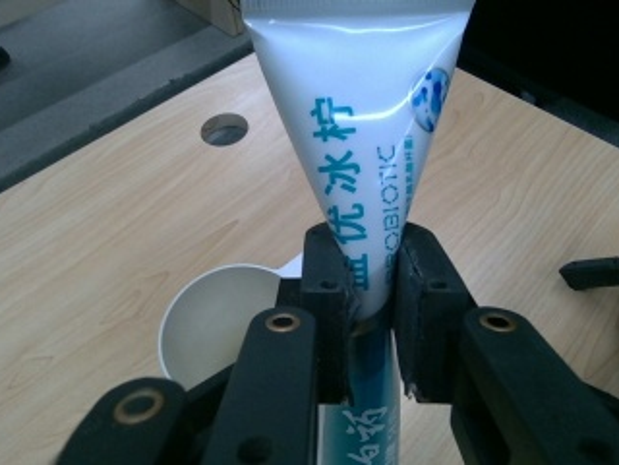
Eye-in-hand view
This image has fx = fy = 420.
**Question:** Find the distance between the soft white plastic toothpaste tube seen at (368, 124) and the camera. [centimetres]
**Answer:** 7.7 centimetres.

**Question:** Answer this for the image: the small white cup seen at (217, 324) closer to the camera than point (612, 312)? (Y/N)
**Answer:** Y

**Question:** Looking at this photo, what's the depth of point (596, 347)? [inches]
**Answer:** 11.3 inches, roughly.

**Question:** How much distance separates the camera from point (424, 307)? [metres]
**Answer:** Approximately 0.077 metres.

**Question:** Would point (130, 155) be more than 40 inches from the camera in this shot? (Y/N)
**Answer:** N

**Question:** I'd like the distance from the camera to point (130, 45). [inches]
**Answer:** It's 64.9 inches away.

